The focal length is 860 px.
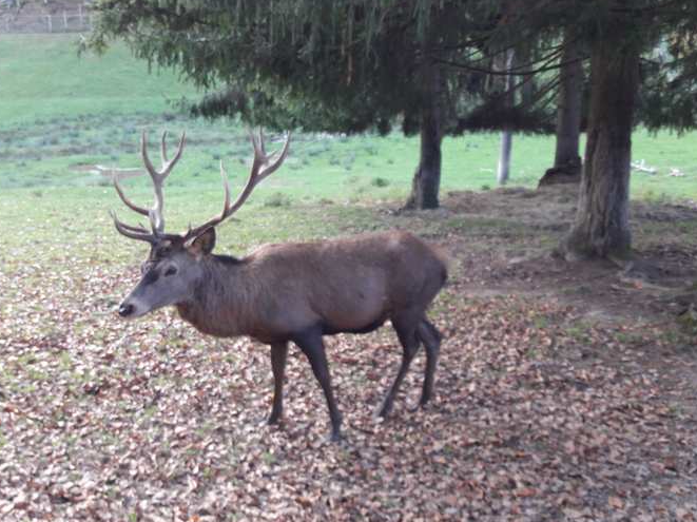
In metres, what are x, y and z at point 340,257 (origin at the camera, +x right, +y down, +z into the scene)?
(-0.06, -0.02, 6.09)

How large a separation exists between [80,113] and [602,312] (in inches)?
1405

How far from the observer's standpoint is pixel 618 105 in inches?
377

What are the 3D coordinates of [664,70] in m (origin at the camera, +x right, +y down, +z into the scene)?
(4.06, -2.45, 10.95)

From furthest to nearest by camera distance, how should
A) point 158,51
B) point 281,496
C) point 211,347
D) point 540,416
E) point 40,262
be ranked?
point 40,262
point 158,51
point 211,347
point 540,416
point 281,496

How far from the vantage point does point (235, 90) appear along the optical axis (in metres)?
14.2

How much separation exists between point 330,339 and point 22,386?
2709 millimetres

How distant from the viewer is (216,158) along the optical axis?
28.4 meters

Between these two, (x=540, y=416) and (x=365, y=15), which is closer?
(x=540, y=416)

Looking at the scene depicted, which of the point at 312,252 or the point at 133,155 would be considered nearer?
the point at 312,252

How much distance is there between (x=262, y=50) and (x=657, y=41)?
3971 millimetres

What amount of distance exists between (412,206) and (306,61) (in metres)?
6.44

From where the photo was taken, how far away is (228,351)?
7.58 metres

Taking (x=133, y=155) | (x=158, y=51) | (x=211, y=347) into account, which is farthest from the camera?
(x=133, y=155)

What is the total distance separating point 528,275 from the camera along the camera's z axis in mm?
9981

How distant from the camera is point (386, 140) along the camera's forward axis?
35.7 meters

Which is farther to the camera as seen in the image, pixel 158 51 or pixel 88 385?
pixel 158 51

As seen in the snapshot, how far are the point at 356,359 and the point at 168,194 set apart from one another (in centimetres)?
1538

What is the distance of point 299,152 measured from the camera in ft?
104

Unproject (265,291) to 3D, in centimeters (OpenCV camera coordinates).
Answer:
(-56, 21, 580)

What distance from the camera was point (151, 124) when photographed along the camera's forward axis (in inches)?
1446

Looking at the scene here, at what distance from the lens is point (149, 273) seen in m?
5.49

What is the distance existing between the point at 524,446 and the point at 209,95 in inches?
404
